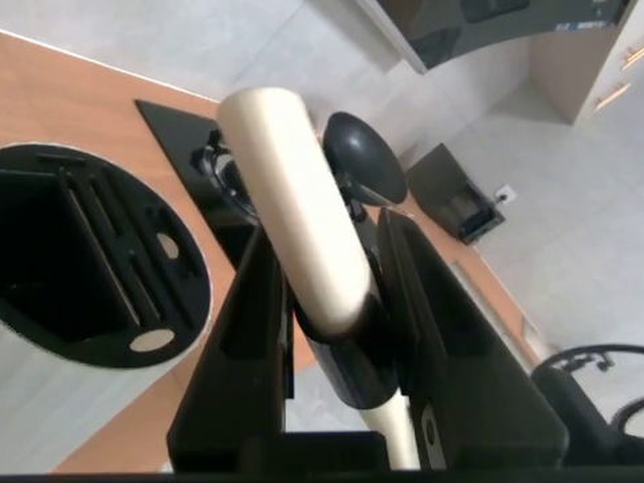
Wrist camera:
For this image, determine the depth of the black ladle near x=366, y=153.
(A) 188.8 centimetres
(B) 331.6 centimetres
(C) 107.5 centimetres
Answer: C
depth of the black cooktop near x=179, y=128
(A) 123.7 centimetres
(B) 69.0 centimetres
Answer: B
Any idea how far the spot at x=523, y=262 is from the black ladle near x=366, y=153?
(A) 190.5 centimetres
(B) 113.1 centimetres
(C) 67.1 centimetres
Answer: B
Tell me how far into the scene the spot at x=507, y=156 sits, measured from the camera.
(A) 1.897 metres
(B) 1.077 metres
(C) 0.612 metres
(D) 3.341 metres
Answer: A
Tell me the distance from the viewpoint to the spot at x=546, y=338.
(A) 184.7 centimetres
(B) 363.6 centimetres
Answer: A
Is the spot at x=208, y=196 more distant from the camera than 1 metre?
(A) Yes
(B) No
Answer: B
